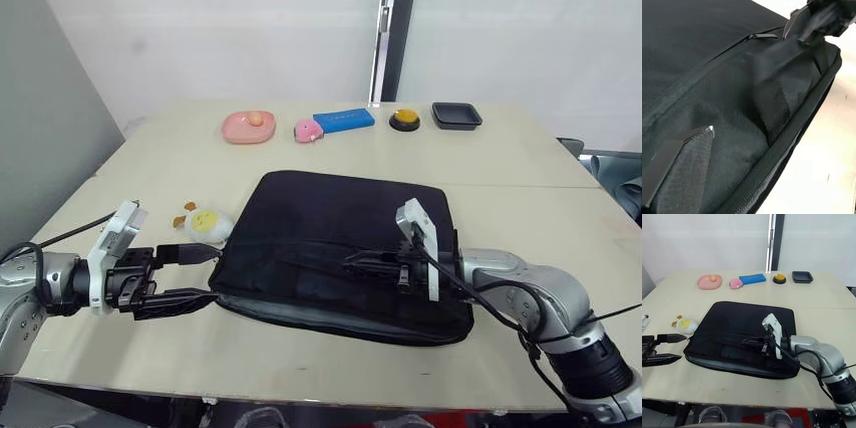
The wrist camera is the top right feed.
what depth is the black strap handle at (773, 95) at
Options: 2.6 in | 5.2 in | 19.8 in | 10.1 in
10.1 in

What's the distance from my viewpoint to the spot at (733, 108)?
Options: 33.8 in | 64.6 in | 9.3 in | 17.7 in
9.3 in

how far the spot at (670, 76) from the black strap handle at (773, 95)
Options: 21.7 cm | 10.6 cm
10.6 cm

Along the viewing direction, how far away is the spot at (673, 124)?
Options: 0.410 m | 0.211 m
0.211 m

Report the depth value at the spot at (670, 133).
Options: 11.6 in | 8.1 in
8.1 in

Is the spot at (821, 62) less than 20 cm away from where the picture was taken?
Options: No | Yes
No

